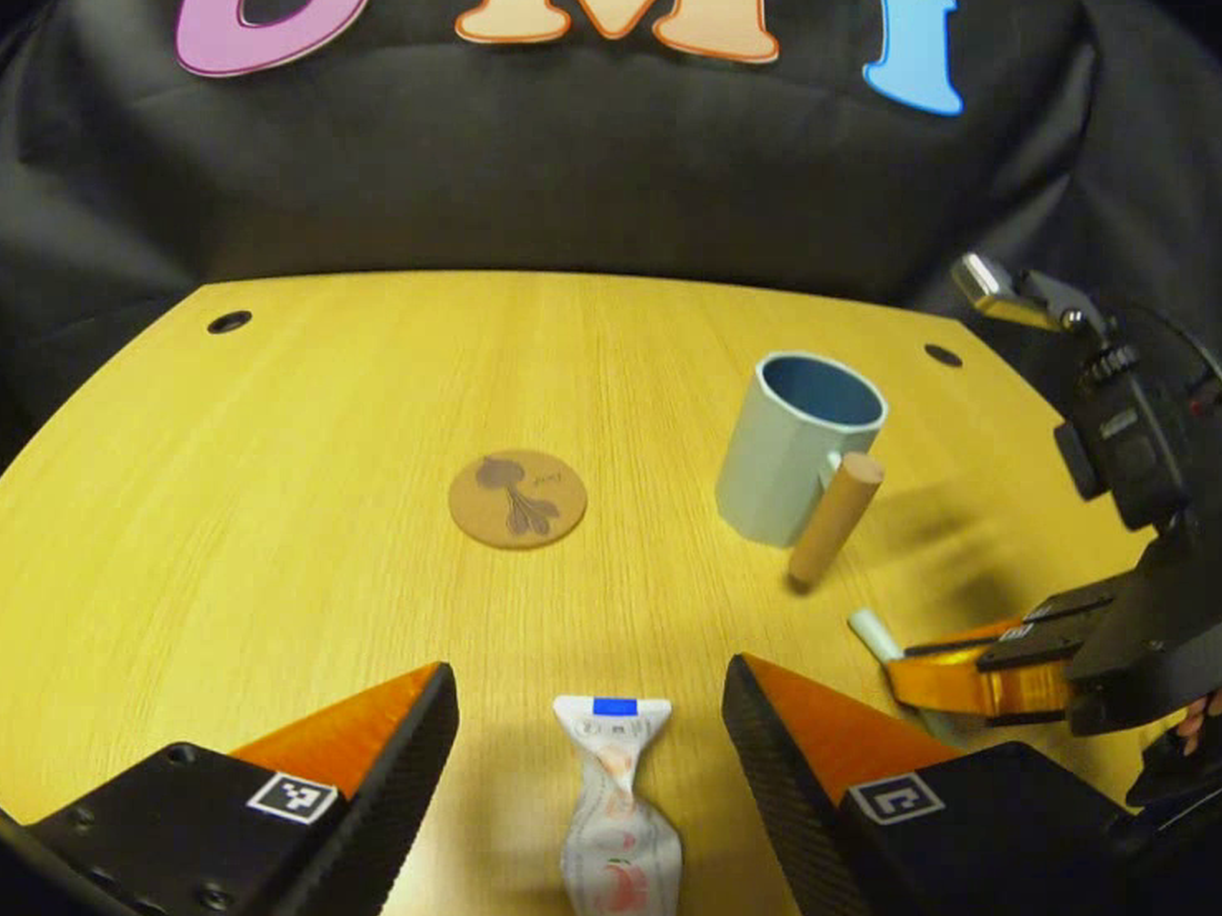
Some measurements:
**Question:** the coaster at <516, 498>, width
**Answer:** 7.8 cm

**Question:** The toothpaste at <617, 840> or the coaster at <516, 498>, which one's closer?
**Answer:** the toothpaste

